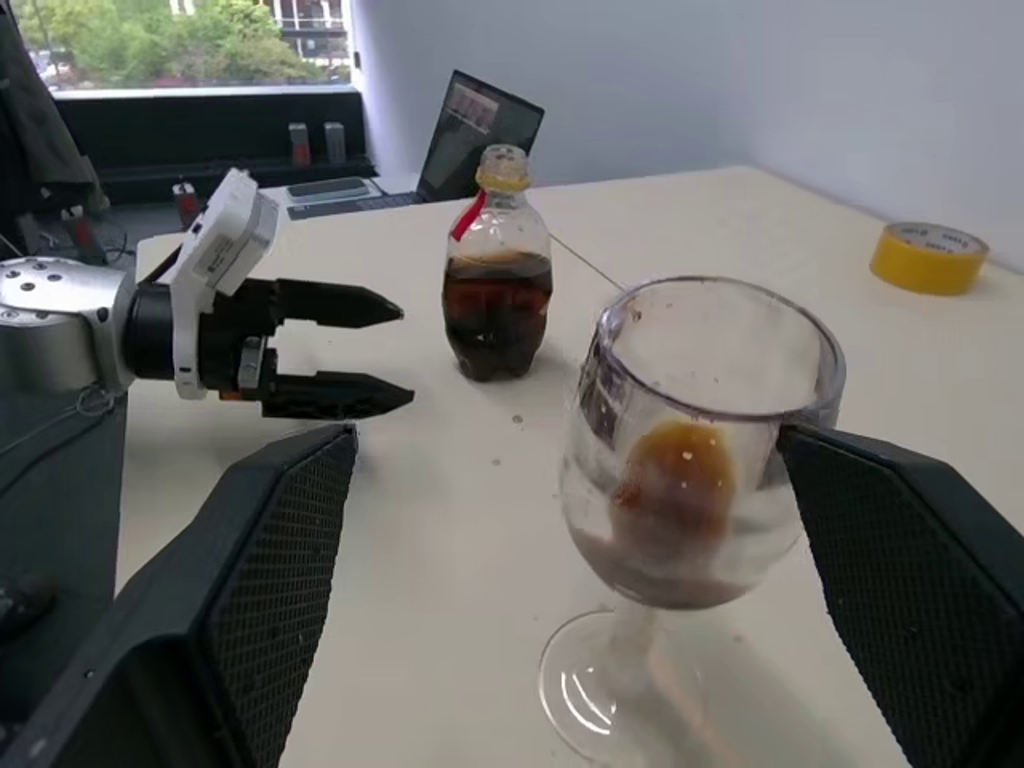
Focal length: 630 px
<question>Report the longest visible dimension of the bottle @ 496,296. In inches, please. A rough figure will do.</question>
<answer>I'd put the bottle @ 496,296 at 6 in.</answer>
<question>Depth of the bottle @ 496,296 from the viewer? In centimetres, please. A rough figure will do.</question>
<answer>Close to 37 cm.</answer>
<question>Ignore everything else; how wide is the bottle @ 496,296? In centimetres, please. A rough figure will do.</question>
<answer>Best guess: 6 cm.</answer>
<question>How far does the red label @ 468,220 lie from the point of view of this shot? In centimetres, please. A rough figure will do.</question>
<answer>37 cm, roughly.</answer>
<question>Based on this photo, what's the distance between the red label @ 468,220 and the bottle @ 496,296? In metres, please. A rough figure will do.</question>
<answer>I'd say 0.05 m.</answer>
